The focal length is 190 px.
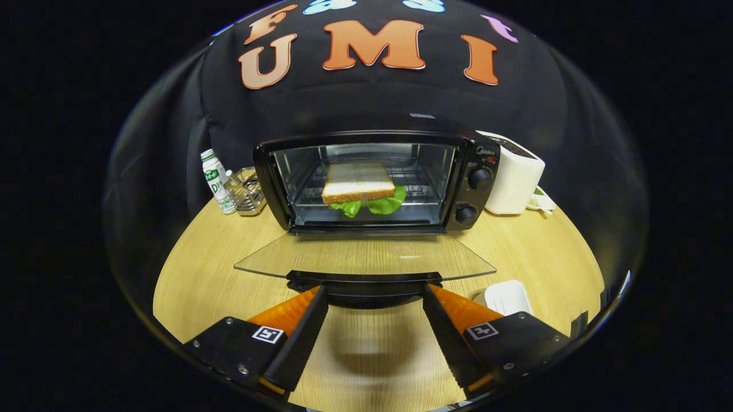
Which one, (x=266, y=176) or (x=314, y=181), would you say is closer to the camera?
(x=266, y=176)

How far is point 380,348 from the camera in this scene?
0.165 meters

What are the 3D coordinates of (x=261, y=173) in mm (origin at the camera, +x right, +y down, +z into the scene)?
(-149, -63, 218)

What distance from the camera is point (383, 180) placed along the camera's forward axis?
264mm

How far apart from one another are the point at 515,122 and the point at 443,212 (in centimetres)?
70.5

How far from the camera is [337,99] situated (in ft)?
1.752

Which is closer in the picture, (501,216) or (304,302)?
(304,302)

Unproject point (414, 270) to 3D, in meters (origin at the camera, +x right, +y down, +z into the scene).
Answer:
(0.064, 0.096, 0.261)

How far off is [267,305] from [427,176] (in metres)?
0.369

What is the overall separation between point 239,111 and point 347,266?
0.856 meters

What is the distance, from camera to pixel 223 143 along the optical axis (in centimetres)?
63.5

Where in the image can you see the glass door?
[363,254]

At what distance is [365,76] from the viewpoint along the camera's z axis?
18.33 inches

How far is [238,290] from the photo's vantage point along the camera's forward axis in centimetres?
22.1

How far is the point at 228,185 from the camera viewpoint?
312mm

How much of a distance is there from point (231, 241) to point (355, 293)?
12.97 inches

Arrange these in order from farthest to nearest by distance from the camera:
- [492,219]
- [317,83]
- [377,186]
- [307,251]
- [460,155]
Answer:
[317,83] > [492,219] > [307,251] > [377,186] > [460,155]

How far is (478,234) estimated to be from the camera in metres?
0.313

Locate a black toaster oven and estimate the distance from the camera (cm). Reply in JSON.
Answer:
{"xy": [378, 180], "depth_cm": 26.5}
